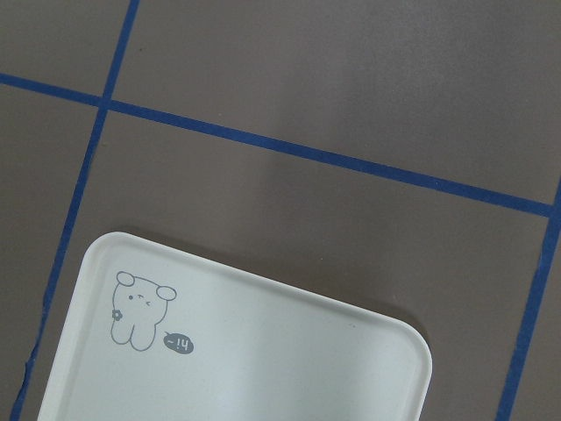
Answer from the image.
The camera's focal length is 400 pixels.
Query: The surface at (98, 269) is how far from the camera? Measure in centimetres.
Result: Roughly 37.1 cm
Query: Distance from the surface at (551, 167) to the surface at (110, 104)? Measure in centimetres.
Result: Roughly 38.8 cm
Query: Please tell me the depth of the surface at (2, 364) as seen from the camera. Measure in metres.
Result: Roughly 0.389 m
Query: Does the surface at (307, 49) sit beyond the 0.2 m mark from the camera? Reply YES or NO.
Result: YES
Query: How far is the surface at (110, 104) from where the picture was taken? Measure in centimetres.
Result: Roughly 38.5 cm
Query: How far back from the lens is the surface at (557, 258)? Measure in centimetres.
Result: Roughly 31.3 cm
